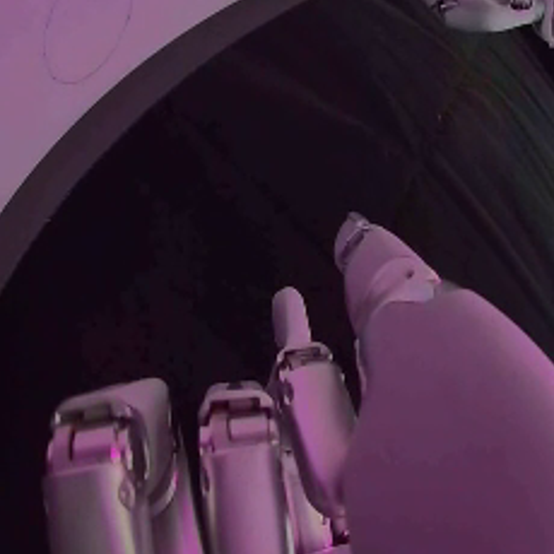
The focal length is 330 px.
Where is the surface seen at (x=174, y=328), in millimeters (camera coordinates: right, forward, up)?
(-180, 566, -66)

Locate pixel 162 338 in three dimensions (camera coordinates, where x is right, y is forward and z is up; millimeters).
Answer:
(-199, 556, -77)

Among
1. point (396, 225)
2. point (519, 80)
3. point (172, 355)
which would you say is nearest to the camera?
point (172, 355)

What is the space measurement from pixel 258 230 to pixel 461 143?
81.2cm

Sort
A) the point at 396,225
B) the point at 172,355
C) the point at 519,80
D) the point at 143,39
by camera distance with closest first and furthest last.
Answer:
the point at 143,39, the point at 172,355, the point at 396,225, the point at 519,80

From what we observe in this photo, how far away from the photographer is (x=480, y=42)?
4.814ft

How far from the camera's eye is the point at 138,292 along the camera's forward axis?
0.570 m

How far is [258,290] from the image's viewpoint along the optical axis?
0.629 m

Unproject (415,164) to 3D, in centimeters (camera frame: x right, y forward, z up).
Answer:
(38.5, 88.1, 27.5)

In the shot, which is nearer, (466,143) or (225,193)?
(225,193)

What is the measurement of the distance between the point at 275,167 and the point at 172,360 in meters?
0.394

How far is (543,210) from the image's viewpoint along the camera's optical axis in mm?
1092

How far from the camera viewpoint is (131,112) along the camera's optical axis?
0.906ft

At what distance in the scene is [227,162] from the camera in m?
0.706

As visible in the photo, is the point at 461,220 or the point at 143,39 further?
the point at 461,220

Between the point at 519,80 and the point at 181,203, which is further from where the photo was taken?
the point at 519,80

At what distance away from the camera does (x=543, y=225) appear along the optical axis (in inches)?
41.37

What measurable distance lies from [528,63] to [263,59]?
2176 millimetres

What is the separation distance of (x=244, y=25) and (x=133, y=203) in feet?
1.229

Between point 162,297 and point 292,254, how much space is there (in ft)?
0.852

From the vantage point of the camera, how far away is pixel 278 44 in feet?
2.901

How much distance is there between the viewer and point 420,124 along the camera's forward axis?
3.156ft

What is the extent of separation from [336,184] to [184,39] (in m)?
0.541
